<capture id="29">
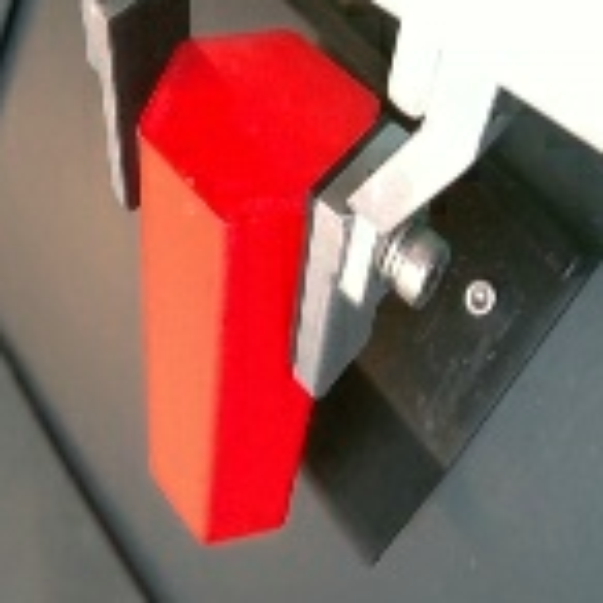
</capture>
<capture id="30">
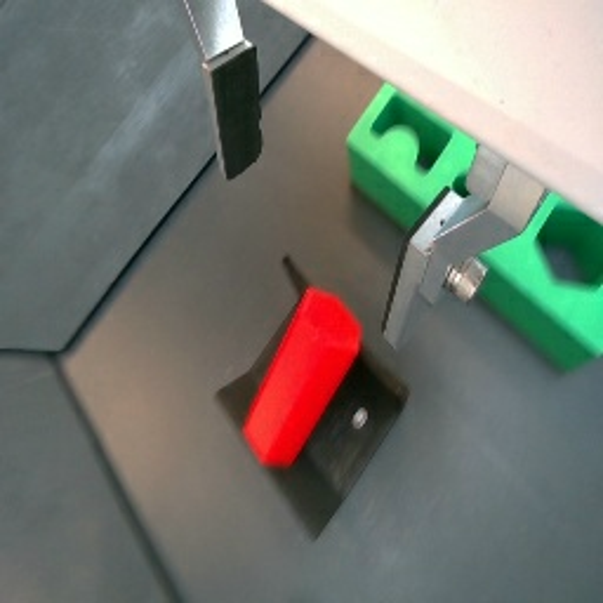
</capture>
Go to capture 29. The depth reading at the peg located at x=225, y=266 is 122 mm.
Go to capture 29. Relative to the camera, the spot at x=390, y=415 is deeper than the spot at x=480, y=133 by 161 mm.
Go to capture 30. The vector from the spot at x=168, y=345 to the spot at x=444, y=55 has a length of 351 mm.
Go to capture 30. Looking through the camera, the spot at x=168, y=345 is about 377 mm away.
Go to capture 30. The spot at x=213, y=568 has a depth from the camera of 315 mm.
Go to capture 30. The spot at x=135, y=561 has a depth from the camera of 315 mm.
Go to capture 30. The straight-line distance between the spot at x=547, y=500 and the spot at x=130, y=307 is 403 mm.
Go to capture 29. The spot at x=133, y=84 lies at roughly 136 mm from the camera.
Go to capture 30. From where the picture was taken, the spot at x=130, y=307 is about 397 mm away.
